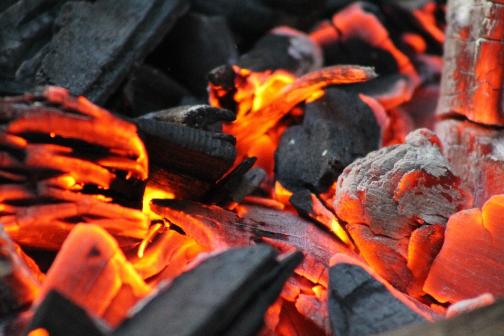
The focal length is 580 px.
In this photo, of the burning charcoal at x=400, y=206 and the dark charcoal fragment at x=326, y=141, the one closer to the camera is the burning charcoal.
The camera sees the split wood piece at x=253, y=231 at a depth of 0.234 metres.
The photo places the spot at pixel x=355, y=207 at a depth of 0.221 metres.
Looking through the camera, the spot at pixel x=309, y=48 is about 0.328 metres away.
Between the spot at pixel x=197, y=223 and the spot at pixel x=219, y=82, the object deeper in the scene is the spot at pixel x=219, y=82.
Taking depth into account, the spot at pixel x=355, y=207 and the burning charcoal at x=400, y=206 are 0.017 metres apart.
